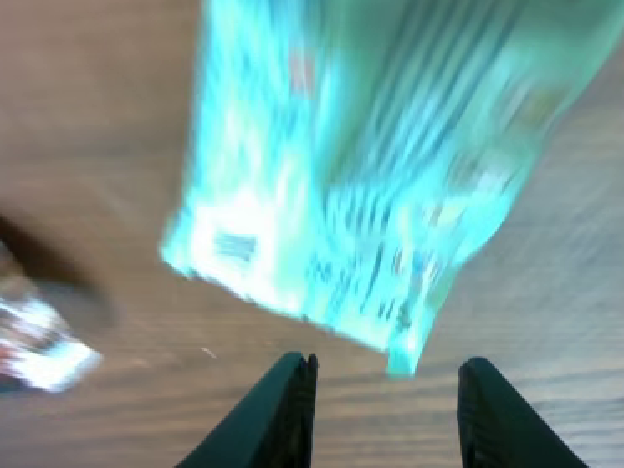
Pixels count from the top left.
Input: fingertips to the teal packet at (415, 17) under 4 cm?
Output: Nope.
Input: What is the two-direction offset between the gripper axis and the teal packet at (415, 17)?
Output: Right: 0.4 cm / up: 5.9 cm.
